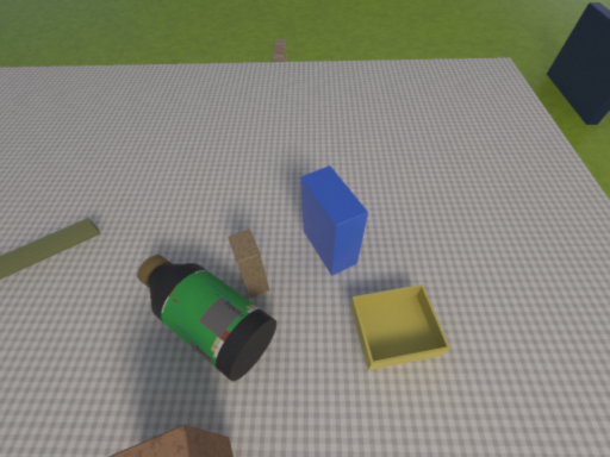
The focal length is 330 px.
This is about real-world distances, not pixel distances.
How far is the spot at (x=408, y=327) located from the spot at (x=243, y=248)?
approx. 6.6 inches
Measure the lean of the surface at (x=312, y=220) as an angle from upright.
approx. 0 degrees
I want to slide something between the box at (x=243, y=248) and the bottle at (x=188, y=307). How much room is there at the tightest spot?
approx. 0.4 inches
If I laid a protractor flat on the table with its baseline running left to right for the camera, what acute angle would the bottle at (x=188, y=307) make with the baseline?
approx. 36 degrees
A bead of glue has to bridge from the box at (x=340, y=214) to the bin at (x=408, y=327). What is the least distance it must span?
approx. 1.4 inches
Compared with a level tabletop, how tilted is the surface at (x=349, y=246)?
approx. 90 degrees
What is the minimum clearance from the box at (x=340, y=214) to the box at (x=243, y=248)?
approx. 2.4 inches
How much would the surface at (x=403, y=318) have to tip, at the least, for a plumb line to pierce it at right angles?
approx. 0 degrees
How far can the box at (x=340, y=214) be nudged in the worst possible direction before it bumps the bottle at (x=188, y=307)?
approx. 3.0 inches
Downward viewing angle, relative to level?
approx. 54 degrees
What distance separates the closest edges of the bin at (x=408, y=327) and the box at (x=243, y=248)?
approx. 3.2 inches
